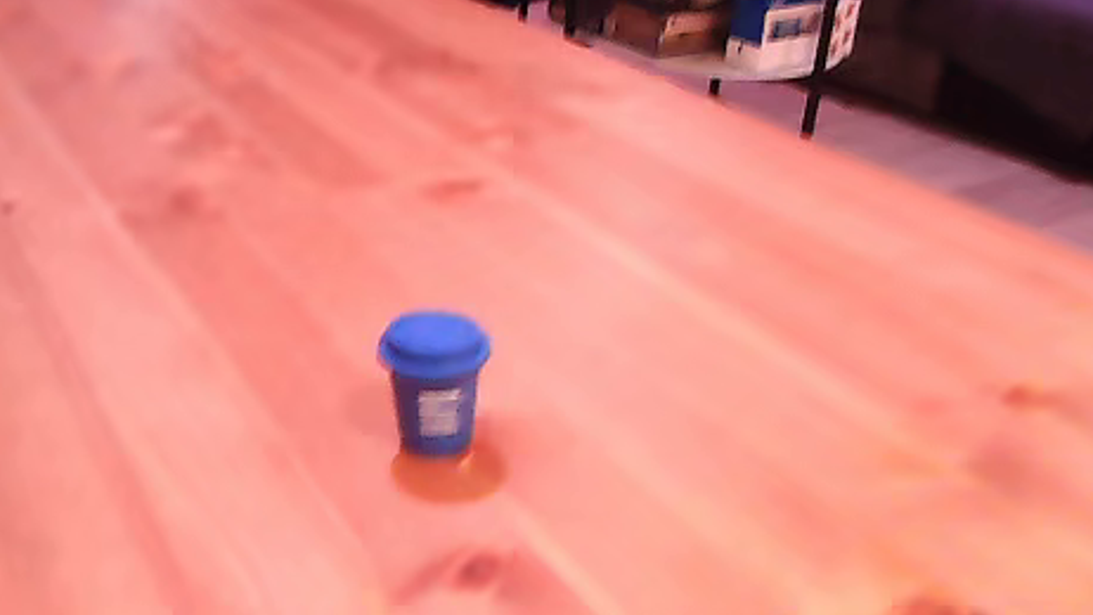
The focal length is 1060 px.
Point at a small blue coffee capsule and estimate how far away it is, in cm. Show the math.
Position in the image: (434, 382)
Opposite edges: (435, 311), (435, 457)
Size in pixels = 457 − 311 = 146 px
Actual size ≈ 4.9 cm
Depth = focal length × actual size ÷ size in pixels = 1060 × 4.9 ÷ 146 = 35.6 cm
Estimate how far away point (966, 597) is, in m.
0.298
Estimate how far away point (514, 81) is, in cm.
70.0
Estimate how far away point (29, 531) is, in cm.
32.8
